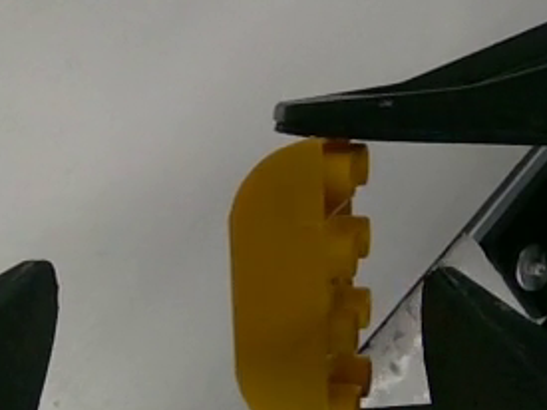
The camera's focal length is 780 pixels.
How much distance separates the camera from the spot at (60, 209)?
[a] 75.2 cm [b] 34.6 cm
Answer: b
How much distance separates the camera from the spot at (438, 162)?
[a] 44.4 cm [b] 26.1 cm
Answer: a
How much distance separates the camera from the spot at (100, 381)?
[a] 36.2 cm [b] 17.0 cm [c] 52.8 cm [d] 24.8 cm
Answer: a
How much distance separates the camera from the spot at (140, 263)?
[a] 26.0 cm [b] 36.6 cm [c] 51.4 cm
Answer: b
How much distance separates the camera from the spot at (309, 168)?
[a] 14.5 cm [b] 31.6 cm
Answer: a
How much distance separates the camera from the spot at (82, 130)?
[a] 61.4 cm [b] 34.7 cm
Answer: b
